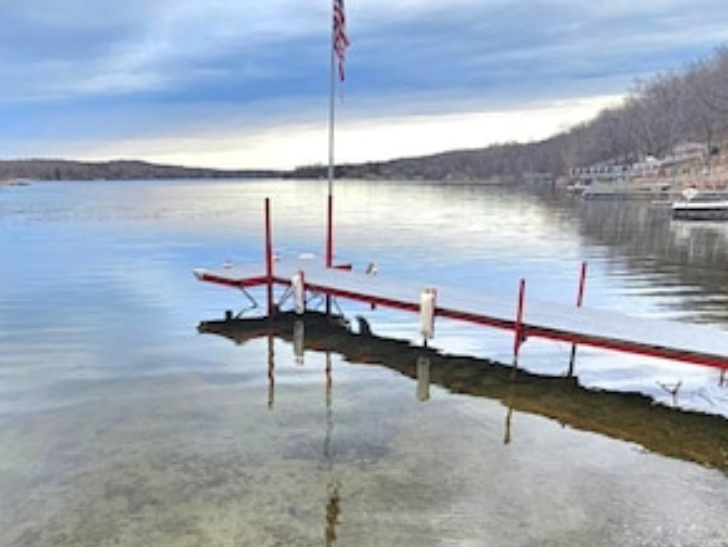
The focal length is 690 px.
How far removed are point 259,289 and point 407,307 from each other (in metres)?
6.44

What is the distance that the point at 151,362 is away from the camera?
39.4ft

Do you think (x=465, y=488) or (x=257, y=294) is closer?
(x=465, y=488)

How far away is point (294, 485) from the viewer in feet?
22.8

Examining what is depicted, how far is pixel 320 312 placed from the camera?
16858 millimetres

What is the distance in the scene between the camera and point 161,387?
34.3 ft

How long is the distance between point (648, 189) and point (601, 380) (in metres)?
76.7

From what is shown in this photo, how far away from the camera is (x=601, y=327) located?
11865mm

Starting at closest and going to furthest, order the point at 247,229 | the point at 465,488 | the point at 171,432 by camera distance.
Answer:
the point at 465,488 → the point at 171,432 → the point at 247,229

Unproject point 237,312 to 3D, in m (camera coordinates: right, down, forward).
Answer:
(-3.09, 0.99, 16.43)

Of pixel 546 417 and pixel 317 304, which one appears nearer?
pixel 546 417

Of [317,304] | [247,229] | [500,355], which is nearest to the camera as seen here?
[500,355]

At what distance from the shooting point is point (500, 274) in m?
22.9

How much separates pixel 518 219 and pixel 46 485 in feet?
144

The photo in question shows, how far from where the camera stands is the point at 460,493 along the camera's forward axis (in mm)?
6877

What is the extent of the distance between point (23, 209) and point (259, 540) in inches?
2553

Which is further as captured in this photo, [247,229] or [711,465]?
[247,229]

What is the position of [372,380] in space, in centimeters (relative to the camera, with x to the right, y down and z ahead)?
(11, 181, 1141)

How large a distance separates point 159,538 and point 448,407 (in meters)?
5.25

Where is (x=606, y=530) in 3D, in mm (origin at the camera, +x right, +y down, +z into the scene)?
(2126, 2304, 6105)

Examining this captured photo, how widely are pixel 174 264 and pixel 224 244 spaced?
7.68 meters

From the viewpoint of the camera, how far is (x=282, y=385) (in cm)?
1086

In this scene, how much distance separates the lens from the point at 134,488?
21.9 ft
